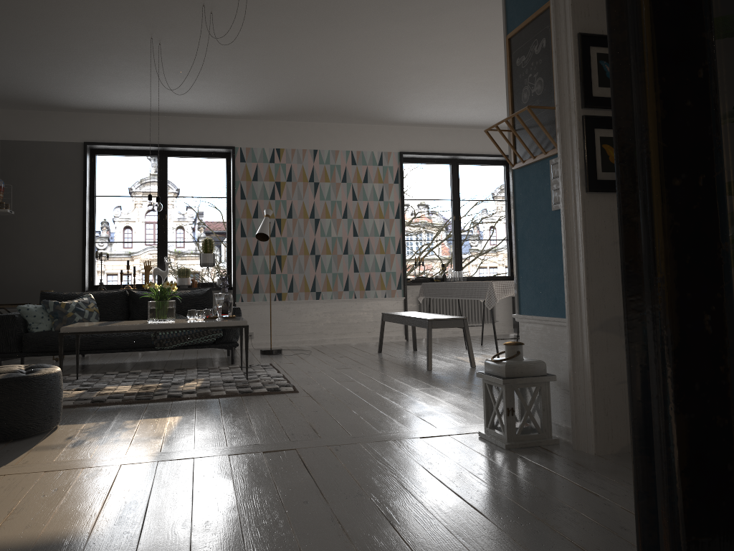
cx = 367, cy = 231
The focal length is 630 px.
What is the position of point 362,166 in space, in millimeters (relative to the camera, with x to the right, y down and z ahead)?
(-64, -901, 8759)

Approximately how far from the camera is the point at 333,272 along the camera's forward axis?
8.53m

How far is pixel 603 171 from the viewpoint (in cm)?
294

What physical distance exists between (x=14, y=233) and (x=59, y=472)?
5.70 meters

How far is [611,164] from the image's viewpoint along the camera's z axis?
2.95m

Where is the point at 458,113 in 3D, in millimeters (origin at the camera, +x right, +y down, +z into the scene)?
(1207, -1562, 8373)

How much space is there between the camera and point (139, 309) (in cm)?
680

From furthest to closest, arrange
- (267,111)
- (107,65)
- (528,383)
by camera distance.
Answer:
(267,111)
(107,65)
(528,383)

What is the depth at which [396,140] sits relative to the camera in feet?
29.3

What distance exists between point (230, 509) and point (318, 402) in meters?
2.03

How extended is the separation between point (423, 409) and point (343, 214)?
492 centimetres

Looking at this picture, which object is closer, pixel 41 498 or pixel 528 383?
pixel 41 498

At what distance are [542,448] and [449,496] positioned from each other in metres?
0.83

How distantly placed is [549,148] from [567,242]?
1.72 feet

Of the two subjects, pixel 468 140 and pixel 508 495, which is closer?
pixel 508 495

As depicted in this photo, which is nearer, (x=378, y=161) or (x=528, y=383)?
(x=528, y=383)

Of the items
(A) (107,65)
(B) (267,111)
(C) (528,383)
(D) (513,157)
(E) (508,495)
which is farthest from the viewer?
(B) (267,111)

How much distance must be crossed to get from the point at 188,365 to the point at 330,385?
2184 mm

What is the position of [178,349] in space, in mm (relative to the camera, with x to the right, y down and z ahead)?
(-1888, 1167, 6338)

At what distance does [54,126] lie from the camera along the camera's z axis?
7796mm

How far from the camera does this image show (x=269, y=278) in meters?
7.51

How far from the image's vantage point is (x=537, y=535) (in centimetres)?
195

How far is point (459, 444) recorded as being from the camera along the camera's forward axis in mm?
3072
